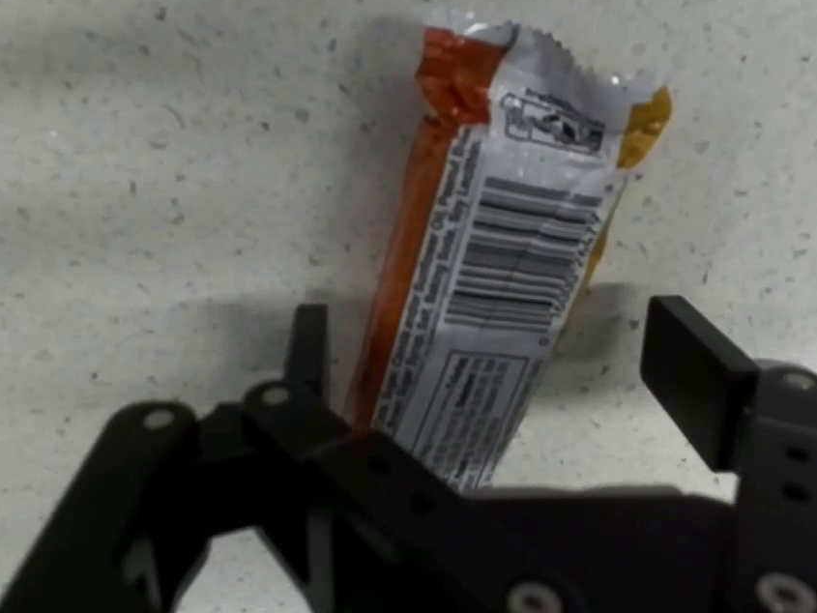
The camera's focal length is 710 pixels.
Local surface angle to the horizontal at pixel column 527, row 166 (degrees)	13°
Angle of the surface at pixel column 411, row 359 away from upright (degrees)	74°
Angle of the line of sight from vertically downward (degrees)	32°
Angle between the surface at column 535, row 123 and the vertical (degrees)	44°
